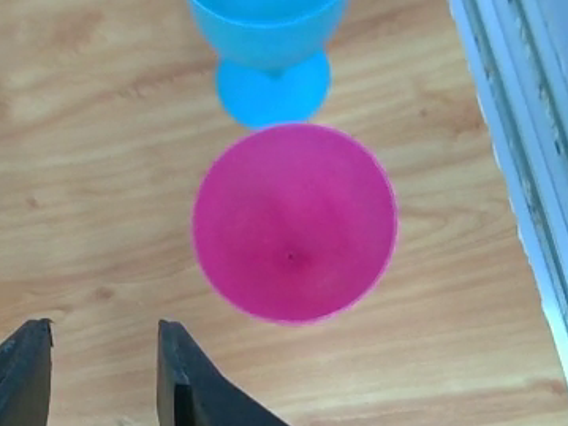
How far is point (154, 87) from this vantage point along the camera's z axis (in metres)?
0.467

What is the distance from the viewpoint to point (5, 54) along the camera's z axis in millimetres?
472

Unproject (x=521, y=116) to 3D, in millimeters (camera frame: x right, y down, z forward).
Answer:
(148, -62, 486)

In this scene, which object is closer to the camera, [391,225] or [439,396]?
[391,225]

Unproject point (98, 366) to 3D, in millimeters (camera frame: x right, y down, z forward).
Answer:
(-122, 101, 432)

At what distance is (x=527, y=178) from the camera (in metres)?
0.481

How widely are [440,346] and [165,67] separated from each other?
25.4 cm

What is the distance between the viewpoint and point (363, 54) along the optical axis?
47.1 centimetres

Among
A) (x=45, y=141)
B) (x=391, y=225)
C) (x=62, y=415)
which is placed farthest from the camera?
(x=45, y=141)

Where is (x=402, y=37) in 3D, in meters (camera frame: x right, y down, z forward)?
(0.073, -0.113, 0.474)

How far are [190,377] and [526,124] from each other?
423 millimetres

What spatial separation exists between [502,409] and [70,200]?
11.80 inches

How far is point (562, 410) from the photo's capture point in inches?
17.00

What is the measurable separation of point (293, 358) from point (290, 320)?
0.158 metres

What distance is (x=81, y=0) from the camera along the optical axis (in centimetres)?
48.0

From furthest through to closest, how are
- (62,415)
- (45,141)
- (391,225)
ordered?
1. (45,141)
2. (62,415)
3. (391,225)

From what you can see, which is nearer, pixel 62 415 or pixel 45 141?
pixel 62 415

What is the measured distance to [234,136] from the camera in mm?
461

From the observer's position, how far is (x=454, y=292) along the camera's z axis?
0.444 m

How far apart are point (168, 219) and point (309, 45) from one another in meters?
0.167

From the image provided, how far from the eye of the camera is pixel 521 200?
0.470 metres

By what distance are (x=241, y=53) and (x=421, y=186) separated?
0.552ft
